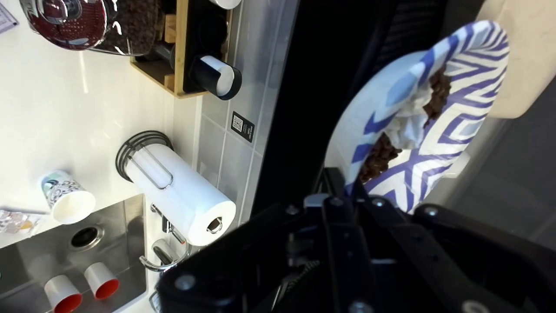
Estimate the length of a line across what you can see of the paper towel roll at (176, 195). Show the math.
Actual span ≈ 12.7 cm
Endpoints: (162, 213), (196, 172)
Span in pixels = √((196 − 162)² + (213 − 172)²) = 53 px
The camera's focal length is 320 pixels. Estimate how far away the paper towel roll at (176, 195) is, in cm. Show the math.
Distance from the camera = focal length × actual span ÷ span in pixels = 320 × 12.7 ÷ 53 = 76.7 cm
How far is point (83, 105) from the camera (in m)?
0.726
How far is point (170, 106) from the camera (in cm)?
90.9
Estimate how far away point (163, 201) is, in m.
0.768
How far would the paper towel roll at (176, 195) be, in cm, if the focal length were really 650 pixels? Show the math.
Distance from the camera = focal length × actual span ÷ span in pixels = 650 × 12.7 ÷ 53 = 155.8 cm
